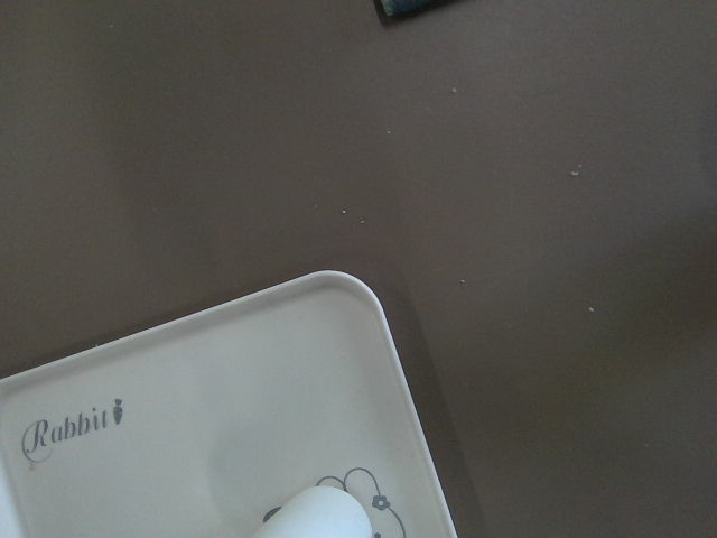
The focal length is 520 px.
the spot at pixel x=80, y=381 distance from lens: 0.355 m
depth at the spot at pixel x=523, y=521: 0.303 m
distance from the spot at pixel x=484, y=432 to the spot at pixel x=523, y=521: 0.056 m
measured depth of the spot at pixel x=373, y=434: 0.317 m
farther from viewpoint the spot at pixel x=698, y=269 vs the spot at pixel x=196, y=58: The spot at pixel x=196, y=58
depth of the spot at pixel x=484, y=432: 0.306 m
